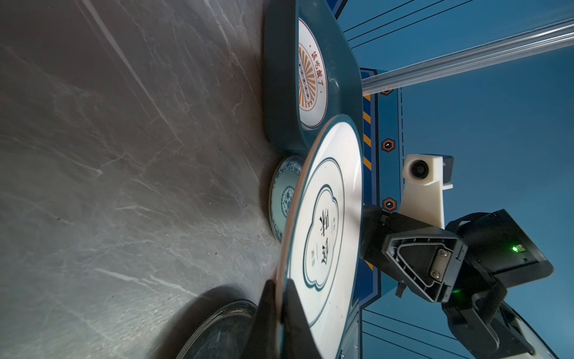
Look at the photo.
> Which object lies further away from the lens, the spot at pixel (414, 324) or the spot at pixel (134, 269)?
the spot at pixel (414, 324)
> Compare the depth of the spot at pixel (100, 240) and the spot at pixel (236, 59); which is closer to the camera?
the spot at pixel (100, 240)
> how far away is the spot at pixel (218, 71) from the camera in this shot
24.0 cm
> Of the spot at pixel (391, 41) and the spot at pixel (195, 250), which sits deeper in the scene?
the spot at pixel (391, 41)
